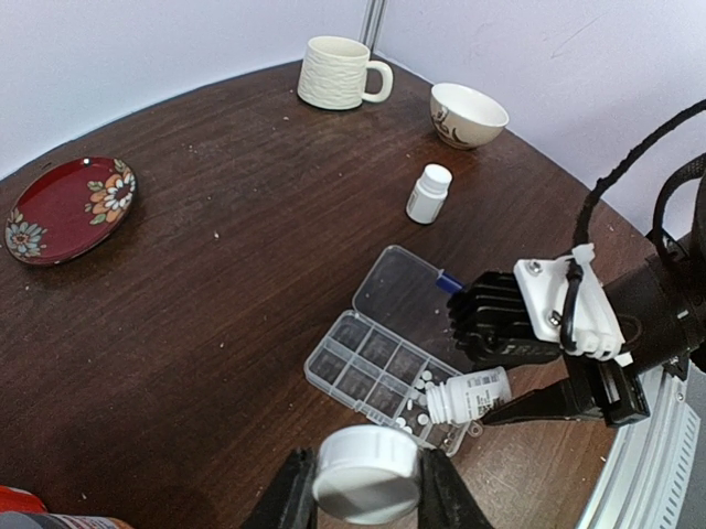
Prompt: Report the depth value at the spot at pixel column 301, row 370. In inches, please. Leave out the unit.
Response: 10.7

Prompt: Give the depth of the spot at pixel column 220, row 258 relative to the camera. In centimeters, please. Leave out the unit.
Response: 31.6

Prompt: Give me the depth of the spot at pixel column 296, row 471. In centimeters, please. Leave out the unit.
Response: 7.8

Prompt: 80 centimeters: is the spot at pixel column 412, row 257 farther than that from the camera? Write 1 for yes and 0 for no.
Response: 0

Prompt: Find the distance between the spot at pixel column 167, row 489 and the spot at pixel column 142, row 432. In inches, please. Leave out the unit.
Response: 1.8

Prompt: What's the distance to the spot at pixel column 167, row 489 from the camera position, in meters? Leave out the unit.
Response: 0.198

